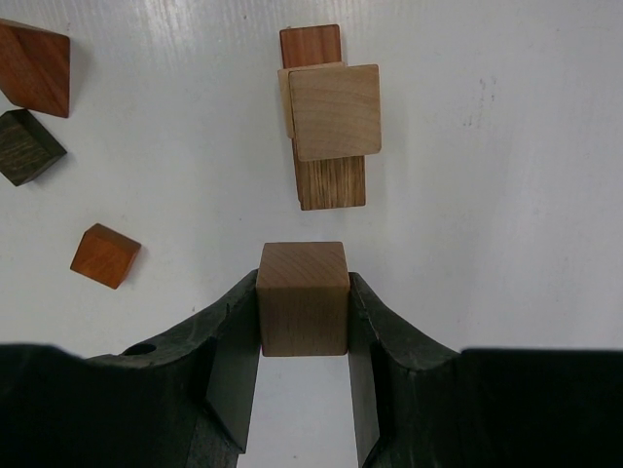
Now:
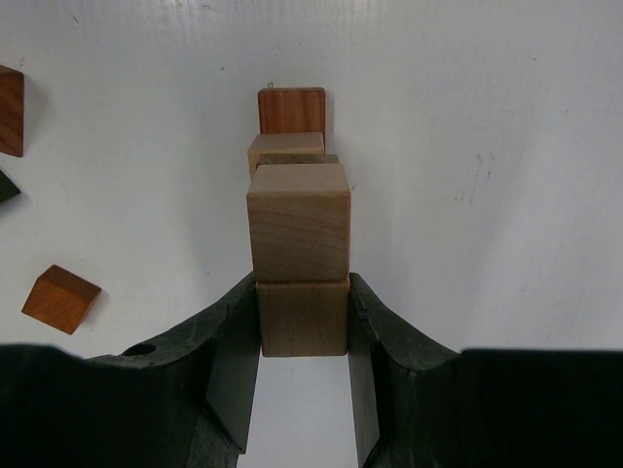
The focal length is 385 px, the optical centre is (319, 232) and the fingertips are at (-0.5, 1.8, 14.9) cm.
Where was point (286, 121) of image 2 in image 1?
[306, 55]
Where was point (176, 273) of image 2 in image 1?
[210, 223]
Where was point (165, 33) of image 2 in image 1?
out of view
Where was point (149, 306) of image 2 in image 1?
[186, 259]
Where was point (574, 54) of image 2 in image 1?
out of view
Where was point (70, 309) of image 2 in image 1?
[114, 262]
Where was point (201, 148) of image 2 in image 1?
[230, 94]
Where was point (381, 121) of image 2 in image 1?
[390, 54]
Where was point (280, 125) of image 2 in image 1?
[301, 59]
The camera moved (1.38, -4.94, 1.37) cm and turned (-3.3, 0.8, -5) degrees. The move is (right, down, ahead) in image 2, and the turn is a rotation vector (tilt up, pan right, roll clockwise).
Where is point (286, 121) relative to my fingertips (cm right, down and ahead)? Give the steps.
Match in image 1: (306, 55)
Lens distortion: small
Without the rotation = (306, 55) rotated by (3.3, -0.8, 5) degrees = (317, 27)
Disparity in y = 27 - 121 = -94 px
Pixels from centre = 27 - 232 = -205 px
Depth = (focal length * move down - pixels from centre * move ahead) / disparity = (385 * (-4.94) - (-205) * 1.37) / (-94) = (-1901.9 - (-280.85)) / (-94) = -1621.05 / (-94) = 17.2 cm
Right of the camera = (x - centre x) * depth / focal length = (286 - 319) * 17.2 / 385 = -1.5 cm
Down from the camera = (y - centre y) * depth / focal length = (121 - 232) * 17.2 / 385 = -5.0 cm
Offset = (right, down, depth) - fingertips = (-1.5, -5.0, 17.2) - (-0.5, 1.8, 14.9) = (-1.0, -6.8, 2.3) cm
Would closing now pinch that exact spot? no
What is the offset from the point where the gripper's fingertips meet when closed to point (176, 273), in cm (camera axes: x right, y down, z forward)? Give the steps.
Match in image 1: (210, 223)
Lens distortion: small
Without the rotation = (210, 223) rotated by (3.3, -0.8, 5) degrees = (206, 191)
Disparity in y = 191 - 273 = -82 px
Pixels from centre = 191 - 232 = -41 px
Depth = (focal length * move down - pixels from centre * move ahead) / disparity = (385 * (-4.94) - (-41) * 1.37) / (-82) = (-1901.9 - (-56.17)) / (-82) = -1845.73 / (-82) = 22.5 cm
Right of the camera = (x - centre x) * depth / focal length = (176 - 319) * 22.5 / 385 = -8.4 cm
Down from the camera = (y - centre y) * depth / focal length = (273 - 232) * 22.5 / 385 = 2.4 cm
Offset = (right, down, depth) - fingertips = (-8.4, 2.4, 22.5) - (-0.5, 1.8, 14.9) = (-7.9, 0.6, 7.6) cm
Would closing now pinch that exact spot? no
